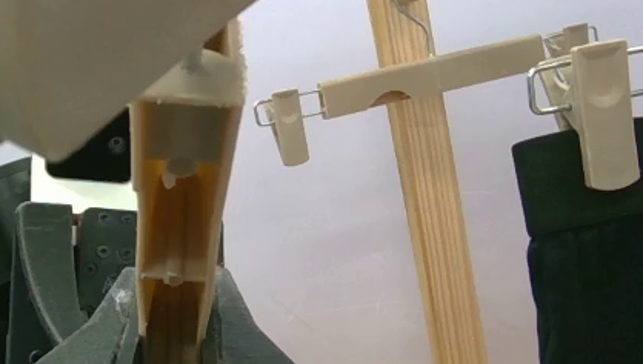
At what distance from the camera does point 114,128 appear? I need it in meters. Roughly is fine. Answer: Approximately 0.28 meters.
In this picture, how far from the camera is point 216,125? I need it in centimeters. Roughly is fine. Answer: Approximately 8 centimeters.
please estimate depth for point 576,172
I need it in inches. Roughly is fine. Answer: Approximately 11 inches.
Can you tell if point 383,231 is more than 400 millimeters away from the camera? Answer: Yep.
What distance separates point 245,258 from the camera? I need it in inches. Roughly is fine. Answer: Approximately 29 inches.
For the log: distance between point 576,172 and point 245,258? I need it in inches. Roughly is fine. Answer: Approximately 20 inches.
